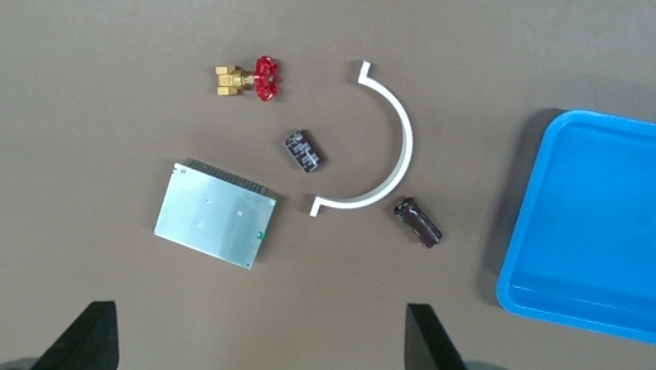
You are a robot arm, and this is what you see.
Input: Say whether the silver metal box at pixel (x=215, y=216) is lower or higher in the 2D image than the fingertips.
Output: Higher.
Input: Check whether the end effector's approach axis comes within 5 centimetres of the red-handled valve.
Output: No.
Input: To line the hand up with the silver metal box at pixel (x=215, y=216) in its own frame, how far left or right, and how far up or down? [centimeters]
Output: 8 to the left, 6 down
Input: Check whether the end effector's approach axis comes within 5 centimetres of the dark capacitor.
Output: Yes.
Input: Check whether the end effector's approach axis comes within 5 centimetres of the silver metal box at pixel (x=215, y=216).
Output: No.
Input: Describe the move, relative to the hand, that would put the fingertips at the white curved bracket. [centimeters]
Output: 15 to the right, 3 up, 42 forward
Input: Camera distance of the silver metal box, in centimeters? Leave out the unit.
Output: 60
